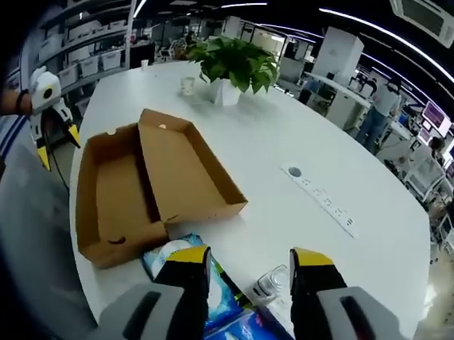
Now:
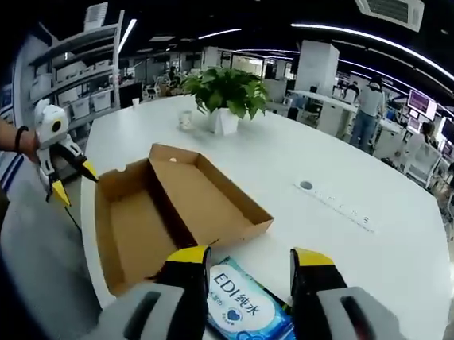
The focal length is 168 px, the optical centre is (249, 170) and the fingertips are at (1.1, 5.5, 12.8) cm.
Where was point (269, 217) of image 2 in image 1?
[243, 199]
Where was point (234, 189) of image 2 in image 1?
[215, 164]
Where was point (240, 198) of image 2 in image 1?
[219, 175]
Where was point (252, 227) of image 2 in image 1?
[225, 207]
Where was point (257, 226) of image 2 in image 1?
[230, 206]
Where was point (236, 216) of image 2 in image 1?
[211, 192]
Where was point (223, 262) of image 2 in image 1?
[184, 238]
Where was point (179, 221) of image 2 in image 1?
[150, 190]
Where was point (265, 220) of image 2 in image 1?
[240, 202]
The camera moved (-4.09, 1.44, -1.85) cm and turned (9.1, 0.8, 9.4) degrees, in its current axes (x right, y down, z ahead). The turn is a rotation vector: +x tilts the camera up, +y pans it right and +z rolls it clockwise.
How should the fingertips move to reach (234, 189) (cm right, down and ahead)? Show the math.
Same point in image 1: (215, 164)
Lens distortion: small
With the camera's turn undone = (215, 164) rotated by (-9.1, -0.8, -9.4) degrees = (214, 197)
Shift in x = 214 - 234 = -20 px
Pixels from centre = 214 - 249 = -35 px
Depth = (focal length * move right - pixels from centre * move ahead) / shift = (168 * (-4.09) - (-35) * (-1.85)) / (-20) = (-687.12 - 64.75) / (-20) = -751.87 / (-20) = 37.6 cm
Right of the camera ~ -3.6 cm
Down from the camera ~ 4.4 cm
From the fingertips = (right, down, depth) - fingertips = (-3.6, 4.4, 37.6) - (1.1, 5.5, 12.8) = (-4.7, -1.1, 24.8) cm
Between the fingers? no
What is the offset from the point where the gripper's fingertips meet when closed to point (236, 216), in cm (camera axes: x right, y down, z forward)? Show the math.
Same point in image 1: (211, 192)
Lens distortion: small
With the camera's turn undone = (211, 192) rotated by (-9.1, -0.8, -9.4) degrees = (214, 226)
Shift in x = 214 - 236 = -22 px
Pixels from centre = 214 - 249 = -35 px
Depth = (focal length * move right - pixels from centre * move ahead) / shift = (168 * (-4.09) - (-35) * (-1.85)) / (-22) = (-687.12 - 64.75) / (-22) = -751.87 / (-22) = 34.2 cm
Right of the camera ~ -2.8 cm
Down from the camera ~ 9.7 cm
From the fingertips = (right, down, depth) - fingertips = (-2.8, 9.7, 34.2) - (1.1, 5.5, 12.8) = (-3.9, 4.2, 21.4) cm
Between the fingers? no
